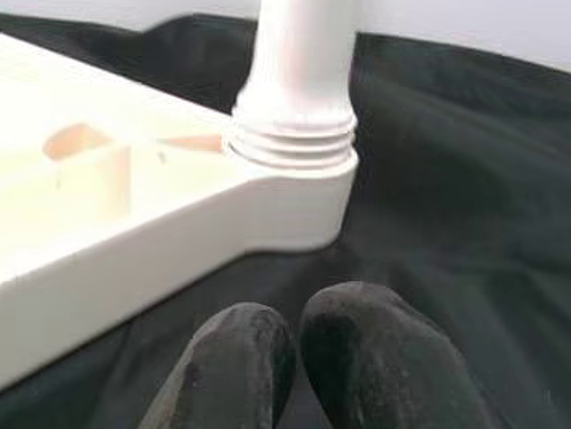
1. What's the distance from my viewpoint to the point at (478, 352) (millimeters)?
181 millimetres
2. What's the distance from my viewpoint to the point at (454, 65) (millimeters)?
424 millimetres
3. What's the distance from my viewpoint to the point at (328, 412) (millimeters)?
88 millimetres
